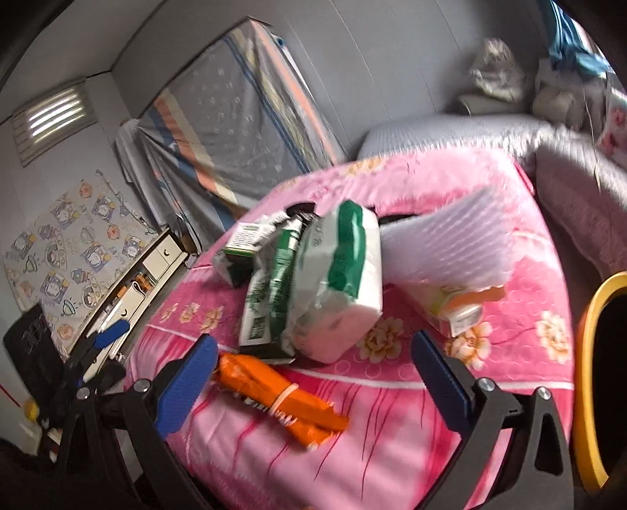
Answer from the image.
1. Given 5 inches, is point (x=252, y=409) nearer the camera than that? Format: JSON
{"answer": false}
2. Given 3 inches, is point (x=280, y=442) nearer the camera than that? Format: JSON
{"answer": false}
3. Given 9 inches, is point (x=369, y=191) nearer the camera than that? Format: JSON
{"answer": false}
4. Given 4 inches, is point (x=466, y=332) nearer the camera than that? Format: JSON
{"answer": false}
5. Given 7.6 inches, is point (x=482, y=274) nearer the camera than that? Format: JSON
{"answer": true}
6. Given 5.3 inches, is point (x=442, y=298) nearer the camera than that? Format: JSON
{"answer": false}
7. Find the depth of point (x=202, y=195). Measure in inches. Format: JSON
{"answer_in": 76.1}
